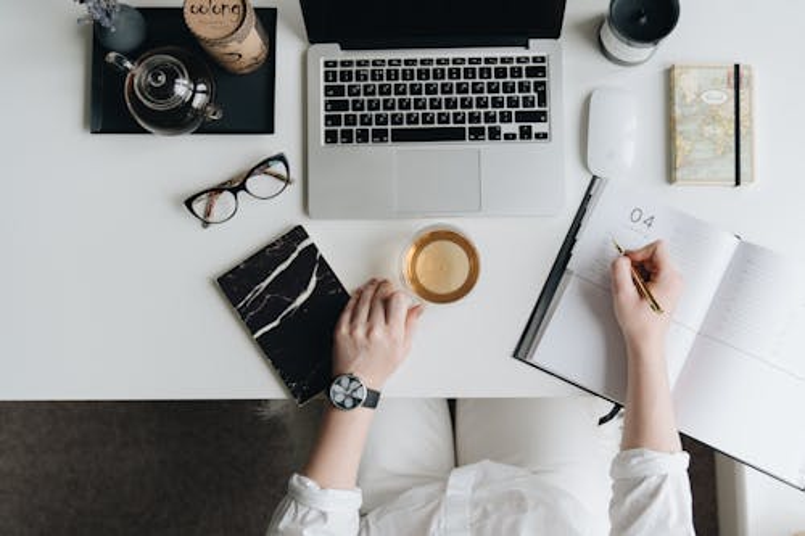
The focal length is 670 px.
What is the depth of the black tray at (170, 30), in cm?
85.9
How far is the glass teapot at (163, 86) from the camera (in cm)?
80.0
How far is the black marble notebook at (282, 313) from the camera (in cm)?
84.2
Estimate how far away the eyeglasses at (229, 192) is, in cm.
85.3
